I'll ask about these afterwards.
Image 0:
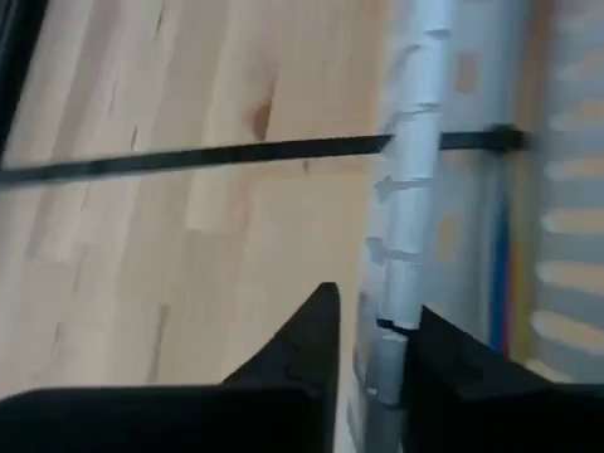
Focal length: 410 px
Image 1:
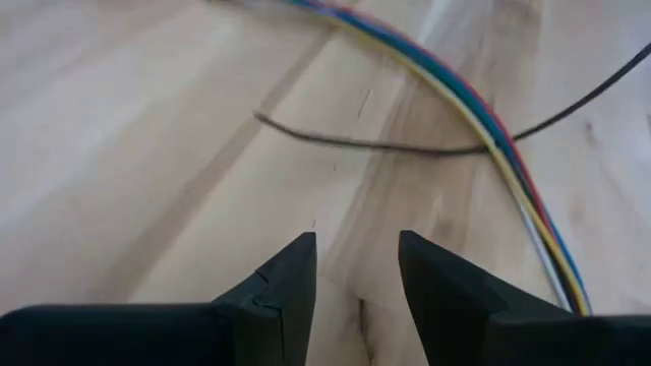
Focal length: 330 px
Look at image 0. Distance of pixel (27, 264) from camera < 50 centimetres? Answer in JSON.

{"value": true}

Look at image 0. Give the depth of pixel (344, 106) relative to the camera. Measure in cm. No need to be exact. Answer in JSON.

{"value_cm": 23}

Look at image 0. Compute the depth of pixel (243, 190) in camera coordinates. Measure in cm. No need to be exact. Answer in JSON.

{"value_cm": 24}

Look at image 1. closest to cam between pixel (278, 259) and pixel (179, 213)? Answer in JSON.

{"value": "pixel (278, 259)"}

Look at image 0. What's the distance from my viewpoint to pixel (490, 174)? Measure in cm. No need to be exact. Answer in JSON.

{"value_cm": 19}

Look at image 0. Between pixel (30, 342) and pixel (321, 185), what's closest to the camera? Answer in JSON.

{"value": "pixel (321, 185)"}

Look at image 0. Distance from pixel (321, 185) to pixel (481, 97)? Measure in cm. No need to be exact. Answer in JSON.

{"value_cm": 9}

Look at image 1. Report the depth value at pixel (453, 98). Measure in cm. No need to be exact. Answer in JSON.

{"value_cm": 19}

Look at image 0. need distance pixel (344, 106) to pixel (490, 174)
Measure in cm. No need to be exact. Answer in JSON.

{"value_cm": 9}

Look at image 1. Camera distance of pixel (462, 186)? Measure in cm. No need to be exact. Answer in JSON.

{"value_cm": 16}

